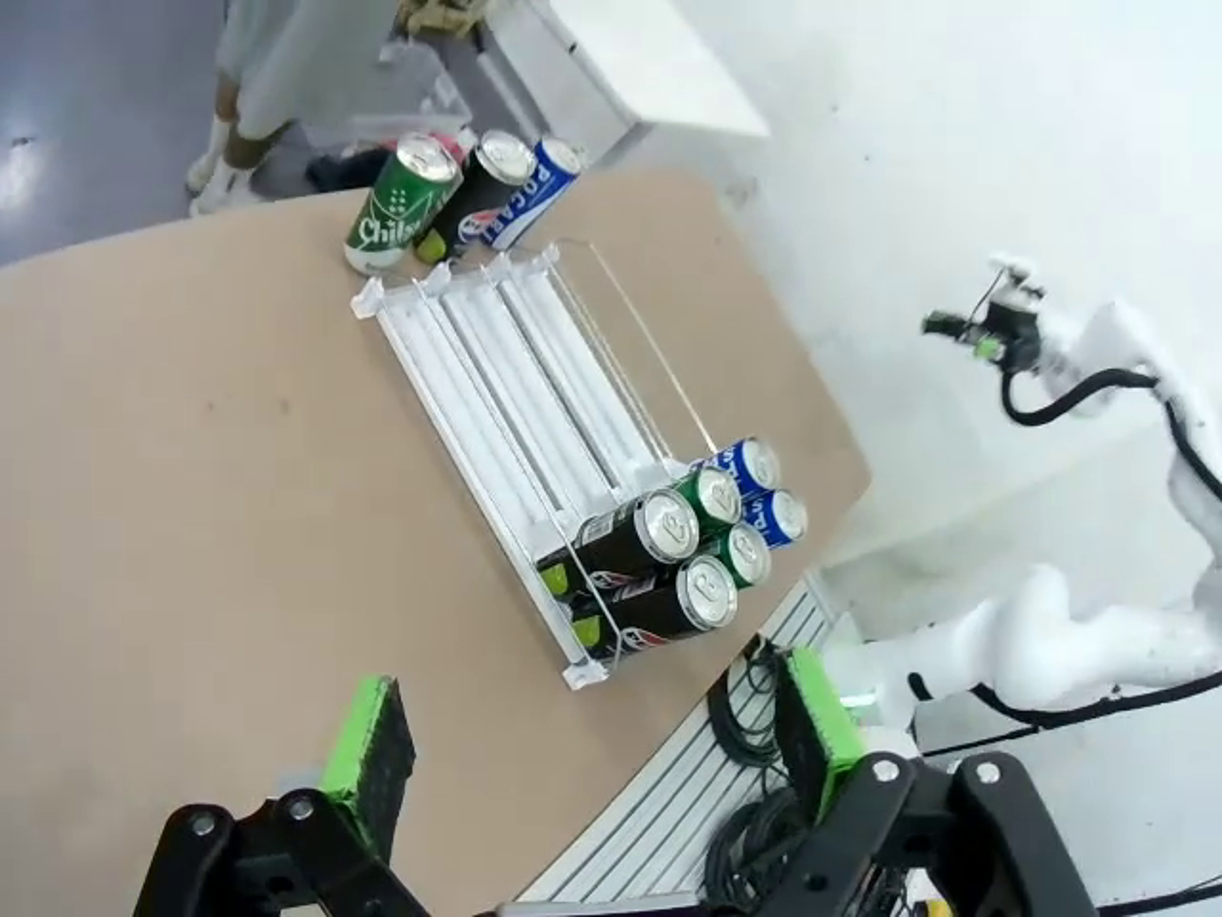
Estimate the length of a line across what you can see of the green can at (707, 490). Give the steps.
True size ≈ 5.0 cm
Opposite edges: (696, 471), (729, 524)
Apparent size = √((729 − 696)² + (524 − 471)²) = 62 px
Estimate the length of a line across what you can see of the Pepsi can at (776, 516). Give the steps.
True size ≈ 5.4 cm
Opposite edges: (757, 498), (800, 538)
Apparent size = √((800 − 757)² + (538 − 498)²) = 59 px
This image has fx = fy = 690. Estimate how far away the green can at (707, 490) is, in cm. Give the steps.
Distance from the camera = focal length × true size ÷ apparent size = 690 × 5.0 ÷ 62 = 55.6 cm
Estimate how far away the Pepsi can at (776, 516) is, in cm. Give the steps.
Distance from the camera = focal length × true size ÷ apparent size = 690 × 5.4 ÷ 59 = 63.2 cm
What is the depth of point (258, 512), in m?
0.44
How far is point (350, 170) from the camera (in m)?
1.56
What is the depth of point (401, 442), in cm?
54.1
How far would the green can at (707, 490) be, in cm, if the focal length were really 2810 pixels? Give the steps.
Distance from the camera = focal length × true size ÷ apparent size = 2810 × 5.0 ÷ 62 = 226.6 cm
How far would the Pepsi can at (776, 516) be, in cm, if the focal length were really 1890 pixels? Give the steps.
Distance from the camera = focal length × true size ÷ apparent size = 1890 × 5.4 ÷ 59 = 173.0 cm
